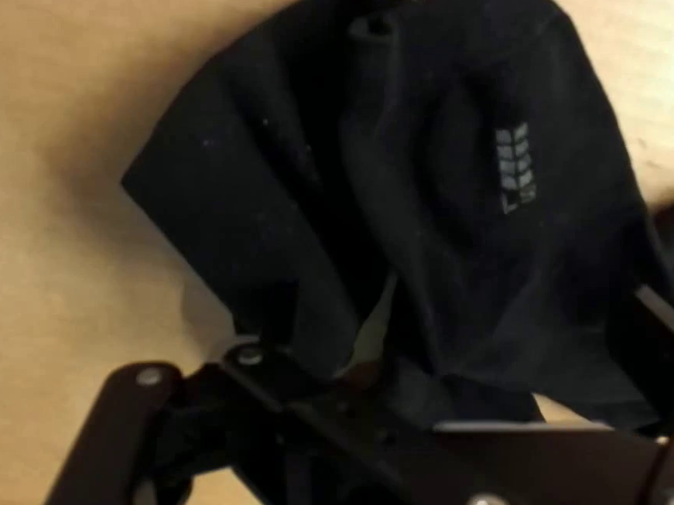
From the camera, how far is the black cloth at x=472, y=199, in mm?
155 mm.

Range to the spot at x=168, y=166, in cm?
14.8 cm.

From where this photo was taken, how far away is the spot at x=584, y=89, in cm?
15.0 cm.

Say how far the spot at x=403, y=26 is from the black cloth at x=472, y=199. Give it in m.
0.049 m.

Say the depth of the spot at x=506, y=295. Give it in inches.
6.5 in.

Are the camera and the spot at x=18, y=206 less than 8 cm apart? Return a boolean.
False

